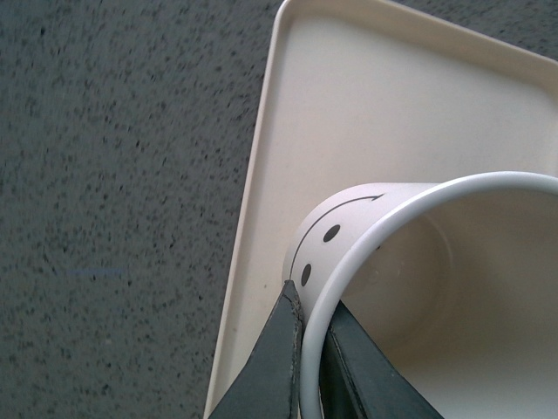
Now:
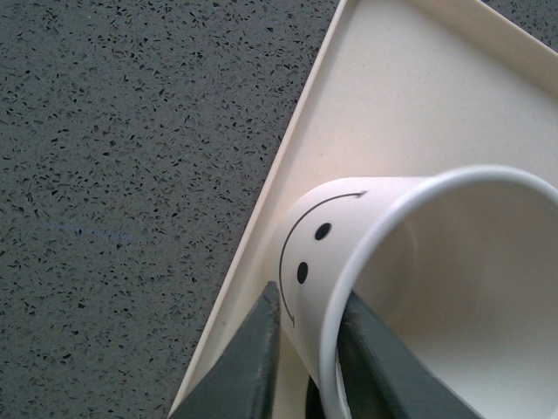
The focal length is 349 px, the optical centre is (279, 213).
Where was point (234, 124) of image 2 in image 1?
[206, 156]
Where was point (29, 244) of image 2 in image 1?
[53, 298]
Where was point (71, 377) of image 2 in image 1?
[113, 404]
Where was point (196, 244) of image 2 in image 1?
[196, 266]
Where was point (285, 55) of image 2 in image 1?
[237, 87]
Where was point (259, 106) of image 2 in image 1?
[224, 136]
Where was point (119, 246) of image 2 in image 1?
[130, 283]
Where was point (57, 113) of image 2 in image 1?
[54, 181]
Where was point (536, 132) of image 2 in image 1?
[476, 101]
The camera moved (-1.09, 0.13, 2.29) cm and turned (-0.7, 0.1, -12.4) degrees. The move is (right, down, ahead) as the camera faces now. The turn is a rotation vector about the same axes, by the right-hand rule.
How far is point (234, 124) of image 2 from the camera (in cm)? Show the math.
Match in image 1: (206, 156)
Lens distortion: small
Without the rotation = (206, 156) rotated by (0.7, -0.1, 12.4) degrees = (220, 137)
Shift in x = 220 - 234 = -14 px
Pixels from centre = 220 - 279 = -59 px
Depth = (focal length · move right - pixels from centre · move ahead) / shift = (349 · (-1.09) - (-59) · 2.29) / (-14) = (-380.41 - (-135.11)) / (-14) = -245.3 / (-14) = 17.5 cm
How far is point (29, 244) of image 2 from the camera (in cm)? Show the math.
Match in image 1: (53, 298)
Lens distortion: small
Without the rotation = (53, 298) rotated by (0.7, -0.1, 12.4) degrees = (40, 243)
Shift in x = 40 - 29 = 11 px
Pixels from centre = 40 - 279 = -239 px
Depth = (focal length · move right - pixels from centre · move ahead) / shift = (349 · (-1.09) - (-239) · 2.29) / 11 = (-380.41 - (-547.31)) / 11 = 166.9 / 11 = 15.2 cm
